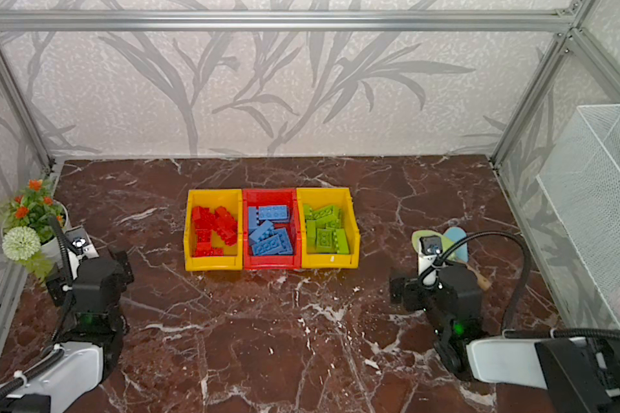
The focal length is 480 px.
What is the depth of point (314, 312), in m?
0.96
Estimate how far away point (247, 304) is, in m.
0.97
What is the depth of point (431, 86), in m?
1.12
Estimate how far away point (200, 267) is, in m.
1.00
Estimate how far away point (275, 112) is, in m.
1.17
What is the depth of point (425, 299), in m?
0.82
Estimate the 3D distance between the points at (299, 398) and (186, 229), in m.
0.40
